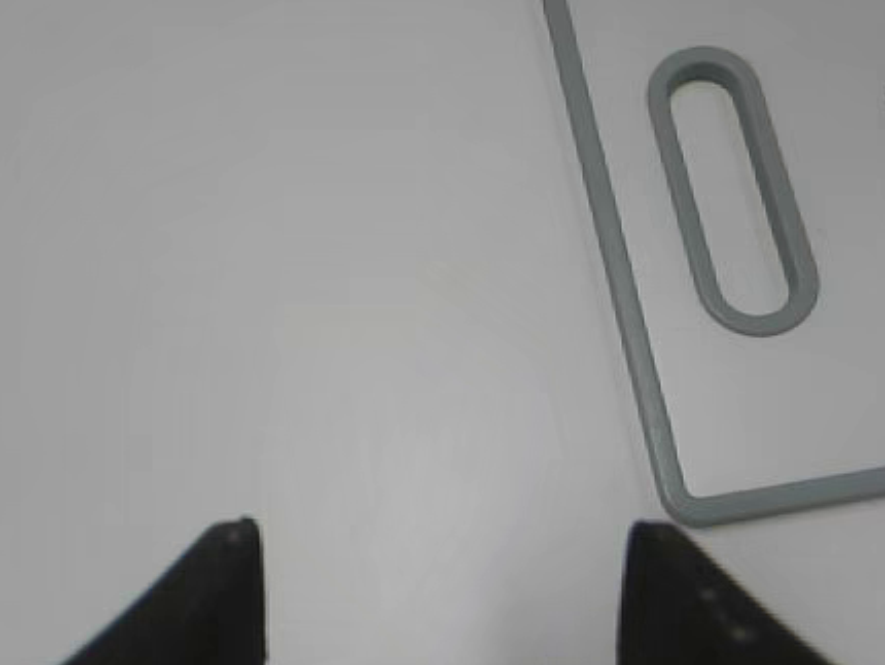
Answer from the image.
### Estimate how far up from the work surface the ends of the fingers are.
The drop is 22.1 cm.

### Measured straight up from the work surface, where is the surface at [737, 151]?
Its height is 0.0 cm.

